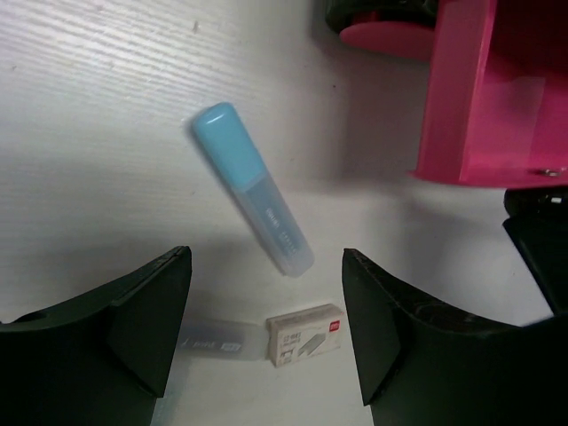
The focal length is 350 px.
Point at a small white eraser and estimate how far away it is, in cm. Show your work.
Location: (303, 335)
Edge pixels: (269, 343), (342, 326)
Apparent size = √((342 − 269)² + (343 − 326)²) = 75 px
Actual size ≈ 5.5 cm
Distance from the camera = focal length × actual size / apparent size = 350 × 5.5 / 75 = 25.7 cm
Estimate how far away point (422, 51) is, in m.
0.201
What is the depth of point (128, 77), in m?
0.167
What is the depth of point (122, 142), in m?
0.173
